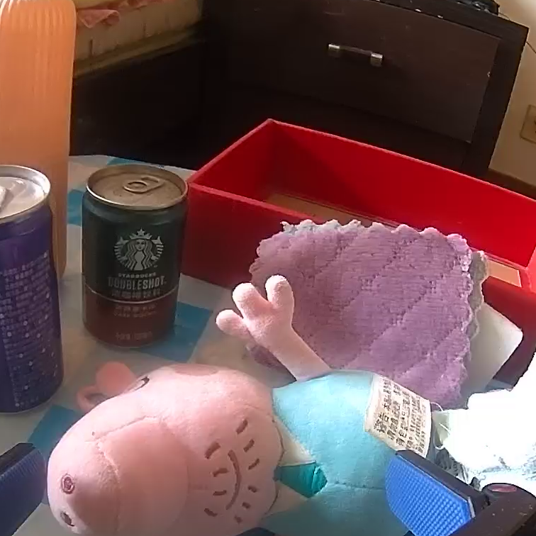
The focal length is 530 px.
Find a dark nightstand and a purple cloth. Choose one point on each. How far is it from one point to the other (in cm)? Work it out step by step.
Dark nightstand: at (368, 59), depth ≈ 73.6 cm
Purple cloth: at (388, 299), depth ≈ 26.1 cm
Gap in the image plane ≈ 44.2 cm
Depth gap = 73.6 - 26.1 = 47.5 cm
Total distance = sqrt(gap in the image plane^2 + depth gap^2) = sqrt(44.2^2 + 47.5^2) = 64.9 cm
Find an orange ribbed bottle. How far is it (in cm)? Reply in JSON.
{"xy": [21, 34], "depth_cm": 21.1}
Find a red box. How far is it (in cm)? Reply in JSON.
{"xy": [281, 174], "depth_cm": 46.5}
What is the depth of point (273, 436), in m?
0.18
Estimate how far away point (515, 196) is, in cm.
39.1
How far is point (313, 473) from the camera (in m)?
0.18
